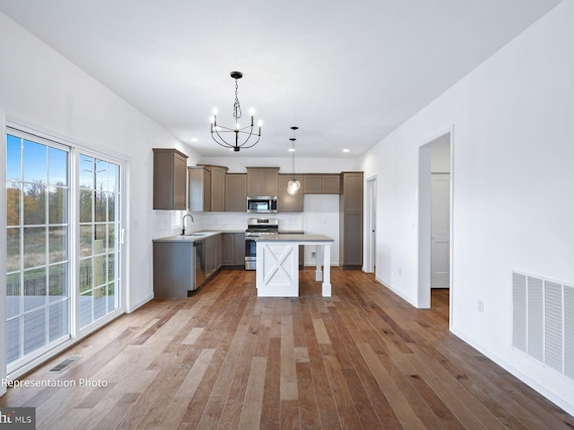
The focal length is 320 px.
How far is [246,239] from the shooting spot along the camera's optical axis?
7.32 metres

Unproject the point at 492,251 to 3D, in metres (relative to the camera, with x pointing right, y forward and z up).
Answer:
(1.88, 2.92, -0.33)

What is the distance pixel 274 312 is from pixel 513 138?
326 cm

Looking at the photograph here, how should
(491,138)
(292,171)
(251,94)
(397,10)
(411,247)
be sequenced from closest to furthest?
1. (397,10)
2. (491,138)
3. (251,94)
4. (411,247)
5. (292,171)

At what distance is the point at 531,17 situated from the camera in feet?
7.63

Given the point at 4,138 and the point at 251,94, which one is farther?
the point at 251,94

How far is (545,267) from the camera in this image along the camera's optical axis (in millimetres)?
2320

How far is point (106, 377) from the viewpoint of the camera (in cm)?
256

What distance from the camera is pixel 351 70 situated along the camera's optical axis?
3.17m

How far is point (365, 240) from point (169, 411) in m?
5.82

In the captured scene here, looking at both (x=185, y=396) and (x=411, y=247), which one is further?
(x=411, y=247)

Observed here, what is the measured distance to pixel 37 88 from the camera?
2.66m

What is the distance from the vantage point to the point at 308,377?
2566mm

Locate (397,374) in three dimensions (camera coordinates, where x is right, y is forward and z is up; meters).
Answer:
(0.91, 2.63, -1.31)

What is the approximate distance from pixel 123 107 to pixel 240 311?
304 cm

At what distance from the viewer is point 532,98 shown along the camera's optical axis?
2441 millimetres

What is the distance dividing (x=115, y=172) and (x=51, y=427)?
113 inches

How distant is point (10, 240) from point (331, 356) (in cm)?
281

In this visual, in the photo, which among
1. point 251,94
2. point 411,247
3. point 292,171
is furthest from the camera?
point 292,171

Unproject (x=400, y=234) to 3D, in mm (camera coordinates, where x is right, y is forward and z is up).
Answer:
(1827, 5132, -307)

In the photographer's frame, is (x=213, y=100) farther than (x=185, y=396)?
Yes

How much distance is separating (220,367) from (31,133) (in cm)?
251

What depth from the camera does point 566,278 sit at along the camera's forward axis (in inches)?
84.5
